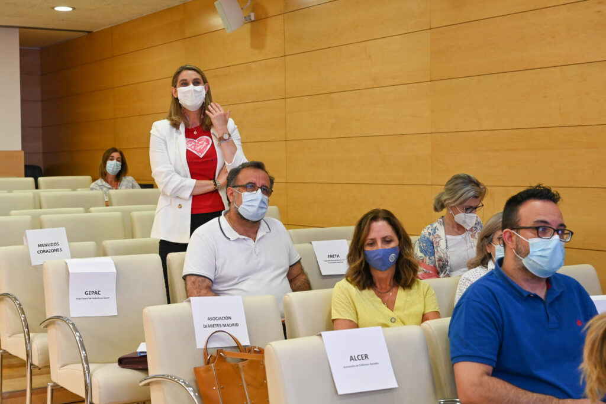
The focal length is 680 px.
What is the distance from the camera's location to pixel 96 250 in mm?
3832

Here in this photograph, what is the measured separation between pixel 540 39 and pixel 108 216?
130 inches

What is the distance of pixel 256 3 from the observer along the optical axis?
24.9ft

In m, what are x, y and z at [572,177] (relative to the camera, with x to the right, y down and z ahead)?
(1.86, -0.17, 4.69)

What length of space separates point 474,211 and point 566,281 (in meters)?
1.62

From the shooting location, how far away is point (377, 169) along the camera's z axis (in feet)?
20.5

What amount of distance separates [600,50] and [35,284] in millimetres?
3801

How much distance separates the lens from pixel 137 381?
299cm

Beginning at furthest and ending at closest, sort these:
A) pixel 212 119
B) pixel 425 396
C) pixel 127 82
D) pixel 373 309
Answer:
1. pixel 127 82
2. pixel 212 119
3. pixel 373 309
4. pixel 425 396

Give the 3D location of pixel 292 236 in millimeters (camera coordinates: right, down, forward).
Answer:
(-65, 218, 4250)

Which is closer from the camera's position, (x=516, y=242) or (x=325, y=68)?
(x=516, y=242)

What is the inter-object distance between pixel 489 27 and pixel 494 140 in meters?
0.86

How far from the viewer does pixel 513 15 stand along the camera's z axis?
198 inches

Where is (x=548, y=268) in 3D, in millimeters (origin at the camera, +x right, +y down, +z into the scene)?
(784, 211, 2172)

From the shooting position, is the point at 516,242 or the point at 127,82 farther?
the point at 127,82

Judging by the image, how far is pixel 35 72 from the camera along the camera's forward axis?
520 inches

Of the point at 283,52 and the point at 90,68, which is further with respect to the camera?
the point at 90,68

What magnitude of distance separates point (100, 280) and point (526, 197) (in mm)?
1968

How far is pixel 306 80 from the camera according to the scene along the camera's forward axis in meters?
6.98

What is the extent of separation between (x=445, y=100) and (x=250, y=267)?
2972mm

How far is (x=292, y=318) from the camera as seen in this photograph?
2.57 metres

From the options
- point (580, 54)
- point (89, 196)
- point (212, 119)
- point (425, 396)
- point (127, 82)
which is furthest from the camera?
point (127, 82)

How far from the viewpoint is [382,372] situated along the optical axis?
2.02 m
